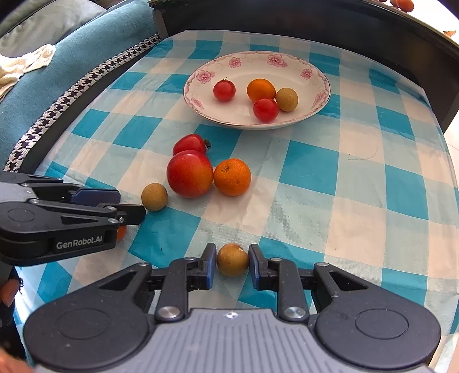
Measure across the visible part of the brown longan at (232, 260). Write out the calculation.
Physical size ≈ 2.3 cm
Edges: (232, 243), (232, 277)
Size in the image = 277 - 243 = 34 px
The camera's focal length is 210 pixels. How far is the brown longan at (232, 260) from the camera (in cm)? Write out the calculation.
Distance = focal length · physical size / size in the image = 210 · 2.3 / 34 = 14.2 cm
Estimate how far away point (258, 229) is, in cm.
17.8
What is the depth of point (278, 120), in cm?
22.4
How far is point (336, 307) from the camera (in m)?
0.055
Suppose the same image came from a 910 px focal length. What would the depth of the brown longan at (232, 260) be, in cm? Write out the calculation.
Distance = focal length · physical size / size in the image = 910 · 2.3 / 34 = 61.6 cm
